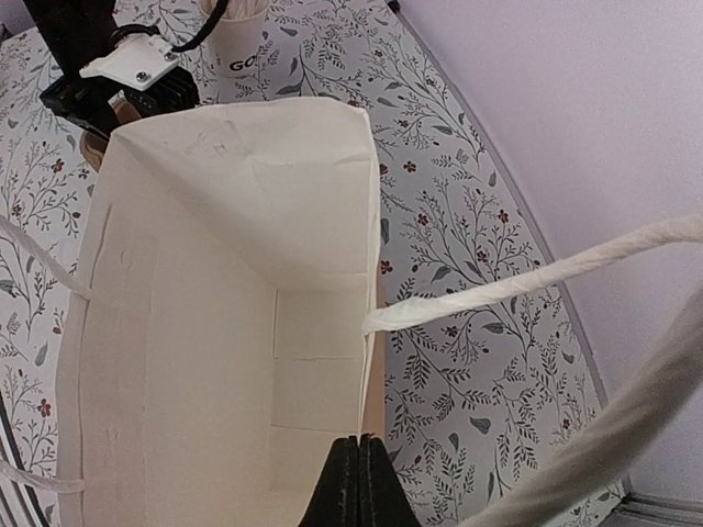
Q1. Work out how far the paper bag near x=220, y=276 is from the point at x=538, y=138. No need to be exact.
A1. They're about 443 millimeters apart.

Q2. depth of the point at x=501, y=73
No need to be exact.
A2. It's about 463 millimeters away.

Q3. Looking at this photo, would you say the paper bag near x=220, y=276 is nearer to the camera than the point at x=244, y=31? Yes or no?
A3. Yes.

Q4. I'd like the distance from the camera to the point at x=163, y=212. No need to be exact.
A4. 168 millimeters.

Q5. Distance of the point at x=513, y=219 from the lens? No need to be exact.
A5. Approximately 486 millimeters.

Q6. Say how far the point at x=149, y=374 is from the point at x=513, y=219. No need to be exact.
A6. It's about 473 millimeters.

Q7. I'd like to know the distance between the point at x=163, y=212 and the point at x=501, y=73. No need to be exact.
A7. I get 492 millimeters.

